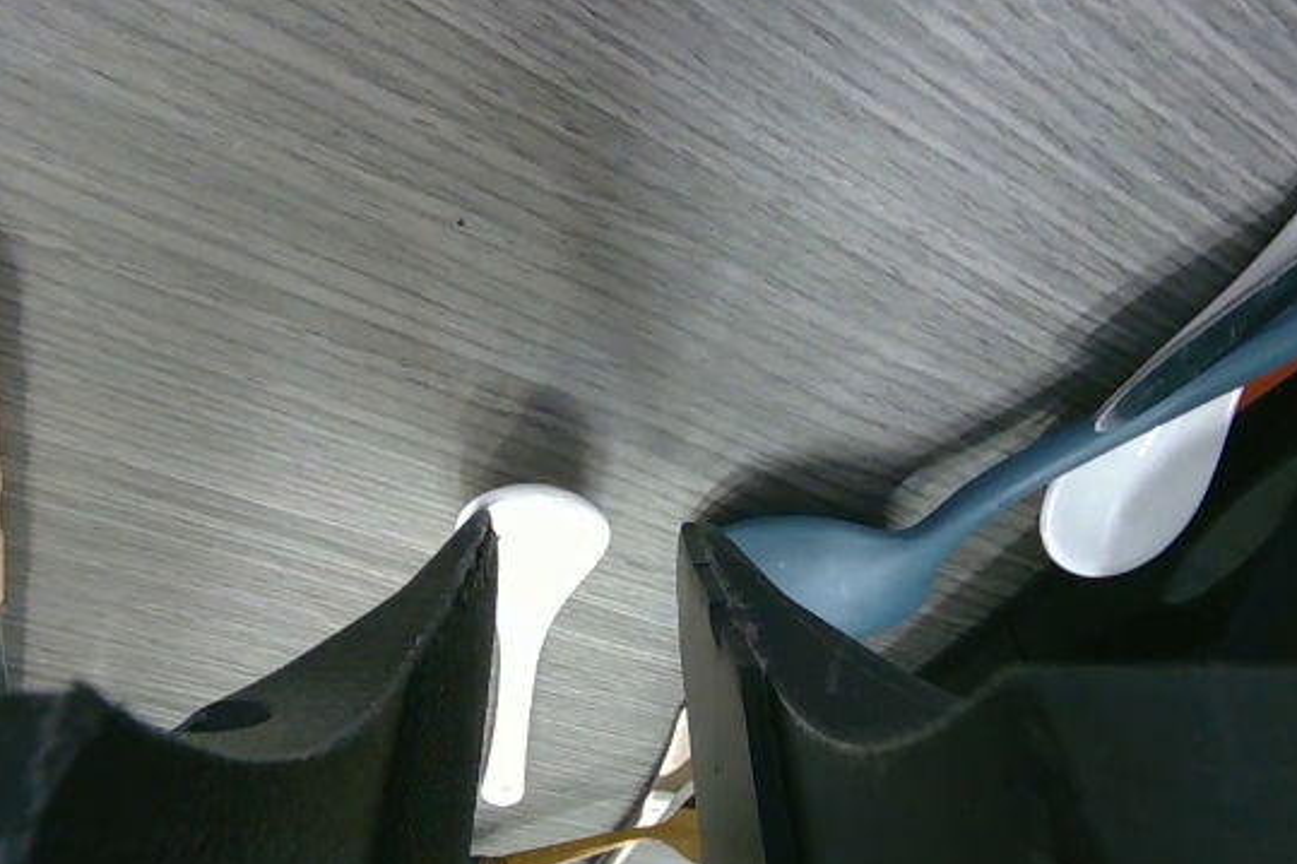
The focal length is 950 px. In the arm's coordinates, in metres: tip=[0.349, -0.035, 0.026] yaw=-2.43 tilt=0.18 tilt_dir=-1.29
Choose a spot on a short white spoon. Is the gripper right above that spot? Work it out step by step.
Short white spoon: pixel (530, 557)
Where the gripper would land: (589, 483)
Error right in the picture ≈ -0.011 m
Error up in the picture ≈ -0.013 m
Picture right, in the arm's axes = (cos(yaw), sin(yaw)) = (cos(-2.43), sin(-2.43)) = (-0.757, -0.653)
Picture up, in the arm's axes = (-sin(yaw), cos(yaw)) = (0.653, -0.757)
Move = error right · picture right + error up · picture up = -0.011 · (-0.757, -0.653) + (-0.013) · (0.653, -0.757) = (0.000, 0.017) m
Target = tip + move = (0.349, -0.035) + (0.000, 0.017) = (0.349, -0.018) m
Distance to move = √(0.000² + 0.017²) = 0.017 m
Lined up (within 0.02 m)? 0.017 < 0.02, so yes
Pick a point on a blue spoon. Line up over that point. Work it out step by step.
Blue spoon: pixel (855, 557)
Where the gripper would land: (589, 483)
Error right in the picture ≈ 0.043 m
Error up in the picture ≈ -0.007 m
Picture right, in the arm's axes = (cos(yaw), sin(yaw)) = (cos(-2.43), sin(-2.43)) = (-0.757, -0.653)
Picture up, in the arm's axes = (-sin(yaw), cos(yaw)) = (0.653, -0.757)
Move = error right · picture right + error up · picture up = 0.043 · (-0.757, -0.653) + (-0.007) · (0.653, -0.757) = (-0.037, -0.023) m
Target = tip + move = (0.349, -0.035) + (-0.037, -0.023) = (0.312, -0.058) m
Distance to move = √((-0.037)² + (-0.023)²) = 0.044 m
Lined up to begin with (within 0.02 m)? 0.044 ≥ 0.02, so no
